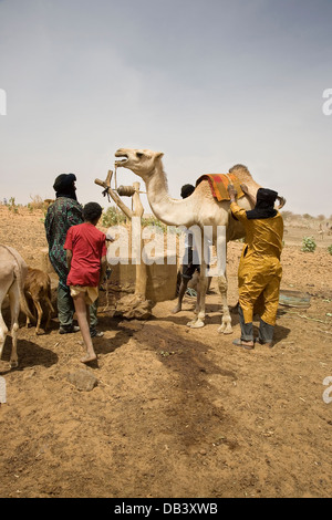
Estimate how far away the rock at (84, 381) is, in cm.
376.8
